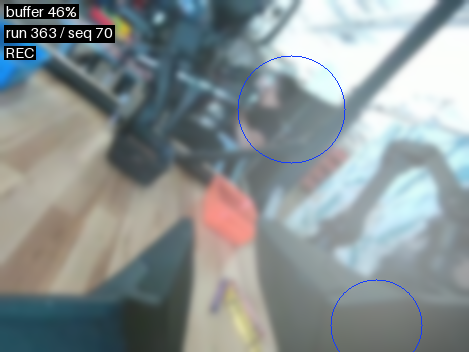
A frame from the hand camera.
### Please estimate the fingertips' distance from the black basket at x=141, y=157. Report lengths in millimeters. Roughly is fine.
436 mm

